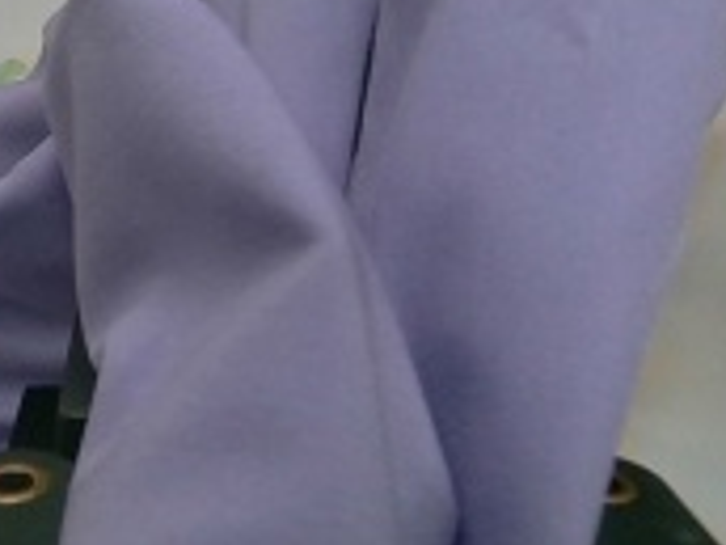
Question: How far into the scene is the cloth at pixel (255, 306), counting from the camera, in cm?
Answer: Its depth is about 7.0 centimeters.

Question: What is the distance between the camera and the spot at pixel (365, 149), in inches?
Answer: 3.2 inches from the camera.

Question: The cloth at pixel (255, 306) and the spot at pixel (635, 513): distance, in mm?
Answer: 37 millimeters or so.

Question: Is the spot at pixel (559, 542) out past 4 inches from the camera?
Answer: No.

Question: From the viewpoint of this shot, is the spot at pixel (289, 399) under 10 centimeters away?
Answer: Yes.

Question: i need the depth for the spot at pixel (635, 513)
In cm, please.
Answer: I'd say 8.1 centimeters.

